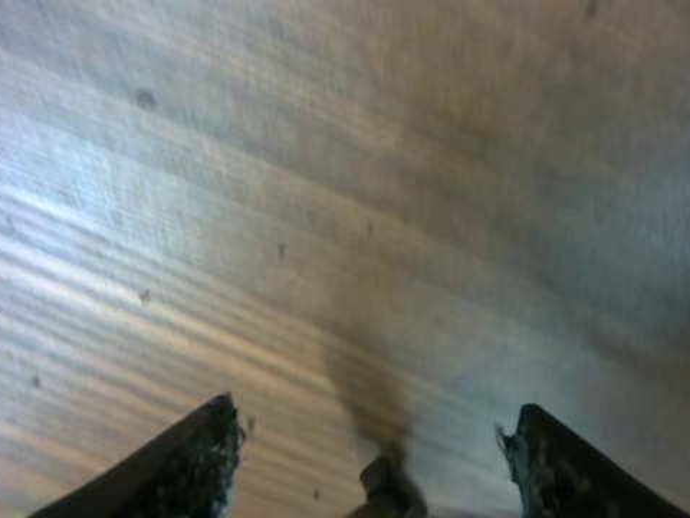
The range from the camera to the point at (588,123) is 0.100 m.
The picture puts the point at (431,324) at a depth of 0.129 m.
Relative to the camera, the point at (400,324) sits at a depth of 0.130 m.
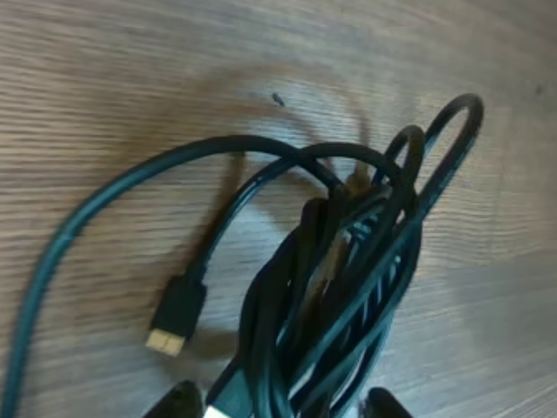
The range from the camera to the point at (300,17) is 0.221 m.
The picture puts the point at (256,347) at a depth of 0.156 m.
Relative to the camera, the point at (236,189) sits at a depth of 0.214 m.
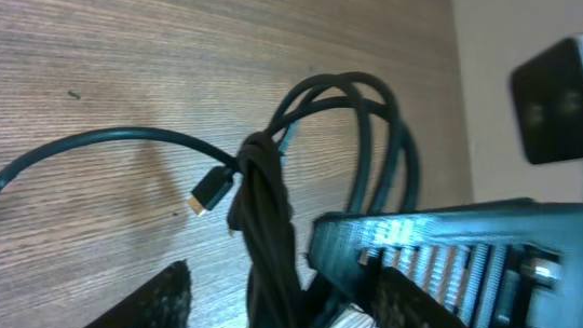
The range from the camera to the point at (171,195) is 0.239 m.
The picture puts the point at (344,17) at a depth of 0.395 m.
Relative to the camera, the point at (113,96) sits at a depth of 0.215 m.
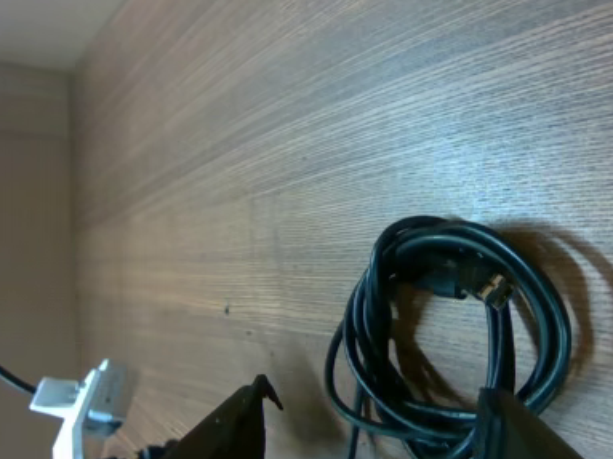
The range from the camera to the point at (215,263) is 0.490 m.
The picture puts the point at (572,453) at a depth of 0.065 m.
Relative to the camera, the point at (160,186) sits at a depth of 0.596 m.
